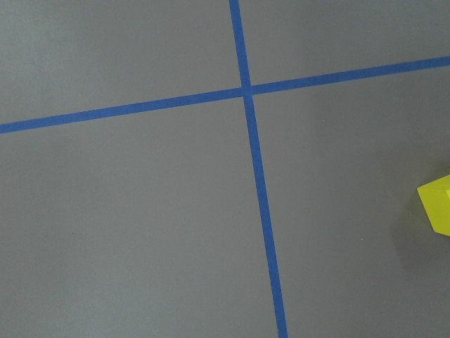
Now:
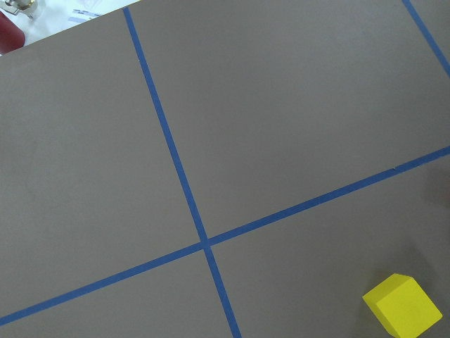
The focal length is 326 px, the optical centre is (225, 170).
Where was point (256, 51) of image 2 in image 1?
out of view
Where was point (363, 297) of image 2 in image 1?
[418, 189]
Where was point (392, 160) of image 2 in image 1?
out of view
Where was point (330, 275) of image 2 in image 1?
[386, 157]
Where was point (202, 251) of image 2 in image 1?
[242, 98]
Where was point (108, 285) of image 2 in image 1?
[119, 115]
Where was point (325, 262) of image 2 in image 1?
[386, 142]
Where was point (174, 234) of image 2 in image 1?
[210, 71]
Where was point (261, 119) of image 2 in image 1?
out of view
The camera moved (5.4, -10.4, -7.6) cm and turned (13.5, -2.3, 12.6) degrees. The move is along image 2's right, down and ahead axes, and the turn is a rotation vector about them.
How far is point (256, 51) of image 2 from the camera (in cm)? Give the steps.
Same point in image 1: out of view, so can't triangulate
Estimated depth ≈ 49.1 cm
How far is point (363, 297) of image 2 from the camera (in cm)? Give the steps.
Same point in image 1: (418, 189)
Lens distortion: small
Corrected for the turn = (418, 189) rotated by (-13.5, 2.3, -12.6) degrees = (450, 222)
Disparity in x = 450 − 363 = 87 px
Pixels from centre = 450 − 225 = 225 px
Depth = (focal length × move right − pixels from centre × move ahead) / disparity = (326 × 5.4 − 225 × (-7.6)) / 87 = (1760.4 − (-1710)) / 87 = 3470.4 / 87 = 39.9 cm
